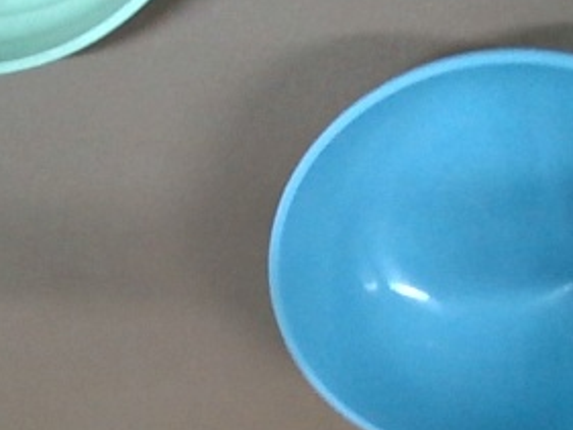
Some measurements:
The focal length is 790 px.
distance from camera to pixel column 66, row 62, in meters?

0.278 meters

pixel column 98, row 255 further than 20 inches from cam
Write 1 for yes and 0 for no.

0

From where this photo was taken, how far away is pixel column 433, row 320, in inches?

10.9 inches

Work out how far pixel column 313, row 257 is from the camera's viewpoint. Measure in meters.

0.251 meters

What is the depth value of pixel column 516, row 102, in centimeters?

24.2 centimeters

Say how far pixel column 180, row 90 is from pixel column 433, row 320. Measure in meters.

0.118 meters

